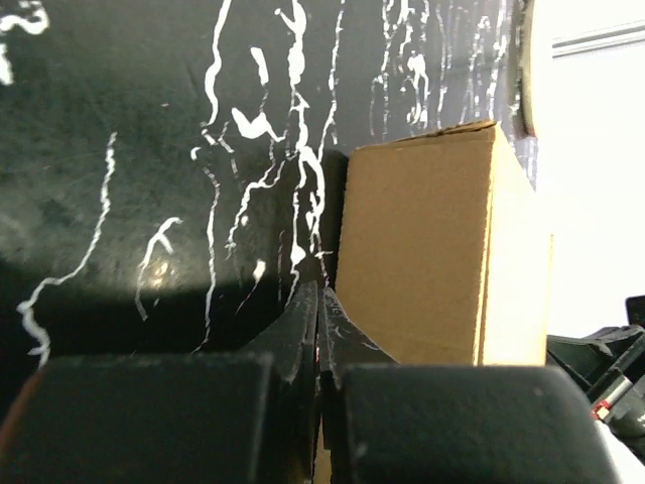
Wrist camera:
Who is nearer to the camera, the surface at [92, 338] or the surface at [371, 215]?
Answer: The surface at [92, 338] is nearer.
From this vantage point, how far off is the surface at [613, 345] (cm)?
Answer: 36 cm from the camera.
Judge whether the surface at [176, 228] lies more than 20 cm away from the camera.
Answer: No
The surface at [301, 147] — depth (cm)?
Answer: Estimated at 15 cm.
